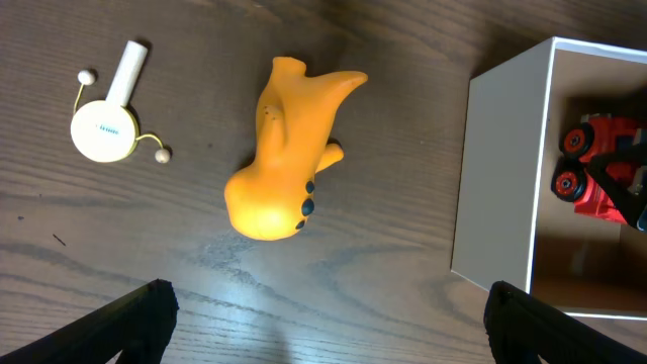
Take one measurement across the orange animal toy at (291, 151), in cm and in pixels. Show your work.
True span ≈ 13.0 cm
Opposite edges: (258, 239), (320, 76)
Span in pixels = √((320 - 258)² + (239 - 76)²) = 174 px
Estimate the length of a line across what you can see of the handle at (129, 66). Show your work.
True span ≈ 5.2 cm
Opposite edges: (116, 103), (138, 44)
Span in pixels = √((138 - 116)² + (103 - 44)²) = 63 px
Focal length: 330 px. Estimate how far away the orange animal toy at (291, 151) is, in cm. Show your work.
Distance from the camera = focal length × true span / span in pixels = 330 × 13.0 / 174 = 24.7 cm
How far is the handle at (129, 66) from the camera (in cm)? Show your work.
Distance from the camera = focal length × true span / span in pixels = 330 × 5.2 / 63 = 27.2 cm
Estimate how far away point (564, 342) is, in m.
0.064
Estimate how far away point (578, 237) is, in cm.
33.4
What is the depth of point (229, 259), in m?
0.292
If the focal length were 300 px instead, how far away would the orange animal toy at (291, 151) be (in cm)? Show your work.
Distance from the camera = focal length × true span / span in pixels = 300 × 13.0 / 174 = 22.4 cm
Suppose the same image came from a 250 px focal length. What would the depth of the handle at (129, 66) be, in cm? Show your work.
Distance from the camera = focal length × true span / span in pixels = 250 × 5.2 / 63 = 20.6 cm
